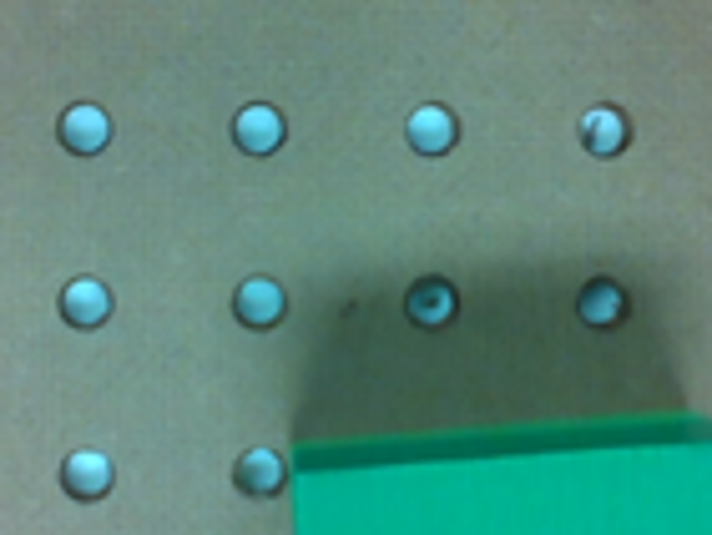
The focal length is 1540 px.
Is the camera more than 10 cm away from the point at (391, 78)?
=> Yes
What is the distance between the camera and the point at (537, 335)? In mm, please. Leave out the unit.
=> 229
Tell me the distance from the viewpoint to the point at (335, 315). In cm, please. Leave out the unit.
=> 22.7
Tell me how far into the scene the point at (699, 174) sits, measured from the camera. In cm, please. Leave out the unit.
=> 22.9
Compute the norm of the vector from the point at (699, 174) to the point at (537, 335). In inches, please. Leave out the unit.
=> 1.3
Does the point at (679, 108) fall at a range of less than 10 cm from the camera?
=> No
